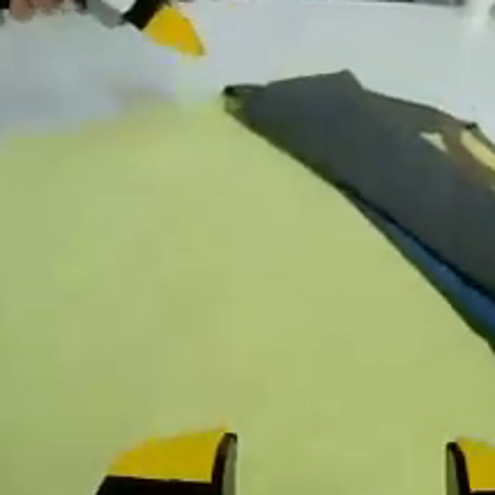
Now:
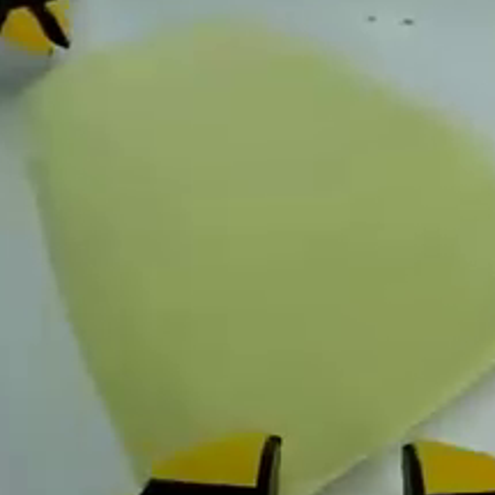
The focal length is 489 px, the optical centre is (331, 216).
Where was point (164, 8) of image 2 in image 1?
[273, 48]
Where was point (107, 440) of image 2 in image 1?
[414, 405]
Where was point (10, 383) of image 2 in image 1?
[287, 361]
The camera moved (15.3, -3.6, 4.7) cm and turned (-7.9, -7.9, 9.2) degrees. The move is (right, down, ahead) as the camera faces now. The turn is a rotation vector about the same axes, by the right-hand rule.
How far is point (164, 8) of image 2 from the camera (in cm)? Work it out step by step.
Same point in image 1: (273, 48)
Lens distortion: too large to triangulate
Depth by eye ≈ 48.1 cm
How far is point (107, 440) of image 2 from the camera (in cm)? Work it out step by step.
Same point in image 1: (414, 405)
Lens distortion: too large to triangulate
Depth by eye ≈ 14.9 cm
